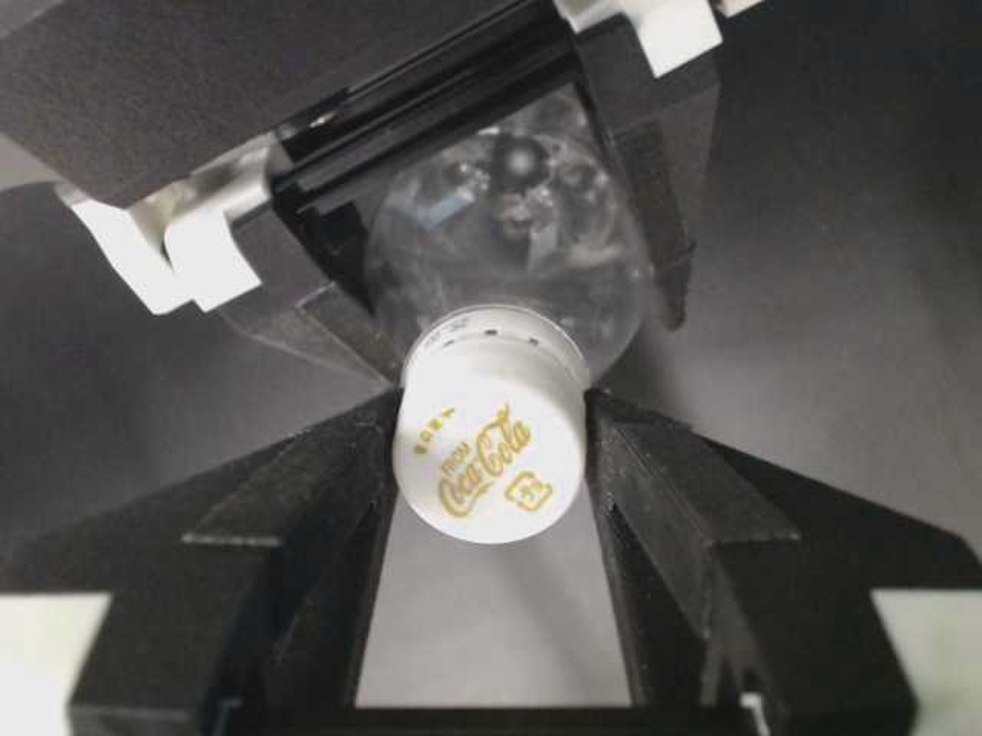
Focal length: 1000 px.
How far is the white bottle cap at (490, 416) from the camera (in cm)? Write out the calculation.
Actual span ~ 3.9 cm
Edge pixels: (485, 542), (495, 306)
Span in the image = sqrt((495 - 485)**2 + (542 - 306)**2) = 236 px
Distance from the camera = focal length * actual span / span in the image = 1000 * 3.9 / 236 = 16.5 cm
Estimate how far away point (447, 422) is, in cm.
14.9
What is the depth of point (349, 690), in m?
0.13
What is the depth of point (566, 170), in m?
0.21
